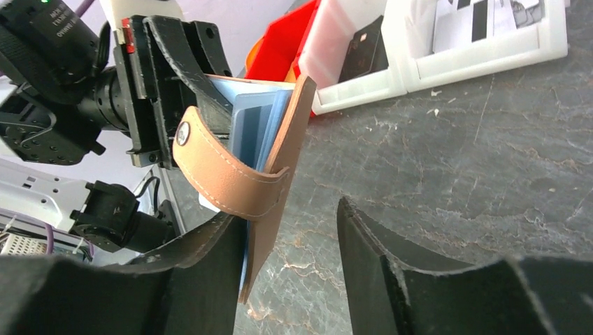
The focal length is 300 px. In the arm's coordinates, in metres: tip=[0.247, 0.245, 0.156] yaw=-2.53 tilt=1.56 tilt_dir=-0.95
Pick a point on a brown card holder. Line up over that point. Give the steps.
Brown card holder: pixel (247, 192)
Spot straight below the gripper: (291, 202)
Gap right in the picture ≈ 0.011 m (measured in the arm's xy plane; from this camera angle, the point appears left of the landing spot)
Gap up in the picture ≈ -0.020 m (measured in the arm's xy plane; from this camera angle, the point appears above the landing spot)
Picture right, in the arm's axes = (cos(yaw), sin(yaw)) = (cos(-2.53), sin(-2.53)) = (-0.819, -0.574)
Picture up, in the arm's axes = (-sin(yaw), cos(yaw)) = (0.574, -0.819)
Move = gap right × picture right + gap up × picture up = 0.011 × (-0.819, -0.574) + (-0.020) × (0.574, -0.819) = (-0.020, 0.010) m
New position = tip + move = (0.247, 0.245) + (-0.020, 0.010) = (0.227, 0.255) m
Distance to move = √((-0.020)² + 0.010²) = 0.022 m
Lined up before the move (within 0.02 m)? 0.022 ≥ 0.02, so no
